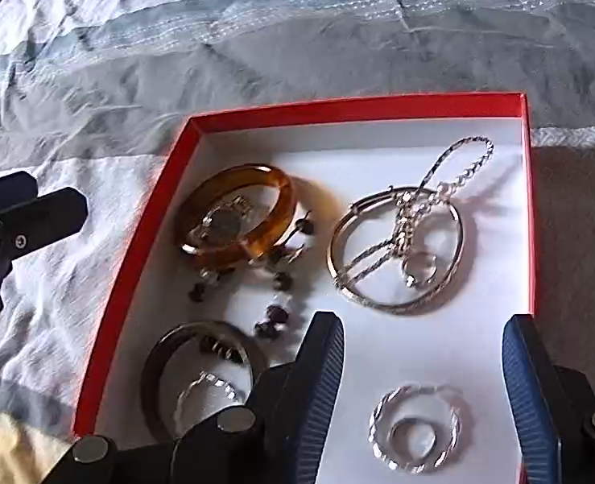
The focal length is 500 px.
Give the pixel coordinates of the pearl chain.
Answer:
[424,206]

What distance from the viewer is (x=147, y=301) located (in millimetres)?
271

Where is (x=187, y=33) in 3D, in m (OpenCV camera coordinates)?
(-0.119, -0.202, 0.459)

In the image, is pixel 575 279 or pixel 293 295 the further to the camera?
pixel 293 295

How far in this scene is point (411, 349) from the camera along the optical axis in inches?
8.54

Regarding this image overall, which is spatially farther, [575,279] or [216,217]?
[216,217]

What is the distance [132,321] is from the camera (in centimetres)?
26.1

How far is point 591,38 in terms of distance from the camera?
0.927 ft

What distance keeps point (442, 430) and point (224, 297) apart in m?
0.132

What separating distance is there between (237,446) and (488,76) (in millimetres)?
288

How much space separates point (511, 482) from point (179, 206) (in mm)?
230

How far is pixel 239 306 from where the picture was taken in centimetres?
25.9

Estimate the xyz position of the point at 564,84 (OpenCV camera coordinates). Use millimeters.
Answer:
(163, -98, 265)

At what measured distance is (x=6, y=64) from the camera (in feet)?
1.988

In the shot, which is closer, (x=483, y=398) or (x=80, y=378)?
(x=483, y=398)

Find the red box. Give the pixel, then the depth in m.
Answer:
[134,264], 0.266 m

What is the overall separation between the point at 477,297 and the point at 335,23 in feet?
0.886

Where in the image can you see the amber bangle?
(238, 212)

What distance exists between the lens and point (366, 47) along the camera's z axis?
1.146 feet

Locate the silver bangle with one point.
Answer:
(394, 250)

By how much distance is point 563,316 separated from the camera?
0.194 m
